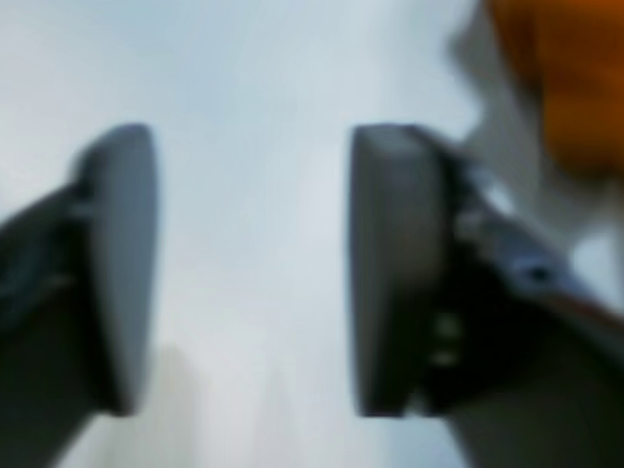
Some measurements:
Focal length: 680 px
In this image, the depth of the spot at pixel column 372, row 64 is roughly 21.7cm.
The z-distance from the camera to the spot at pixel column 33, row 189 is 19.7cm.
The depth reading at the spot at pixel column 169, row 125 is 20.6cm.
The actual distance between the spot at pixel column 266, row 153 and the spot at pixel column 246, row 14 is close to 4.7cm.
